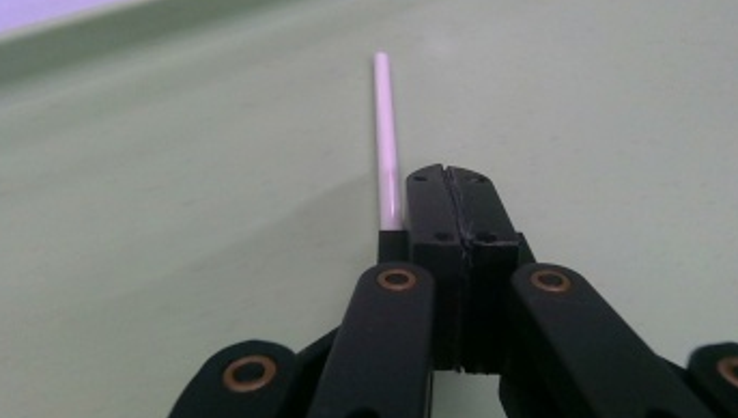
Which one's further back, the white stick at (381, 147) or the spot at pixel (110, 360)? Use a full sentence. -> When the white stick at (381, 147) and the spot at pixel (110, 360) are compared by camera distance, the farther is the white stick at (381, 147).
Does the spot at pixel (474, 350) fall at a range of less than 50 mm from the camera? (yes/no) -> no
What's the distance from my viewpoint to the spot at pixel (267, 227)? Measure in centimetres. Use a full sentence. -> The z-distance from the camera to the spot at pixel (267, 227) is 10.7 cm.
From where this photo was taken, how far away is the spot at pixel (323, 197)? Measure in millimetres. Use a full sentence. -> The spot at pixel (323, 197) has a depth from the camera of 111 mm.
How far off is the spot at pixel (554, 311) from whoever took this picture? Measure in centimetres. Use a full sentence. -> Along the camera's viewing axis, the spot at pixel (554, 311) is 6.4 cm out.
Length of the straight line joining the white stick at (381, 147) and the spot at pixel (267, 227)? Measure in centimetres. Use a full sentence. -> Going straight from the white stick at (381, 147) to the spot at pixel (267, 227) covers 3.4 cm.
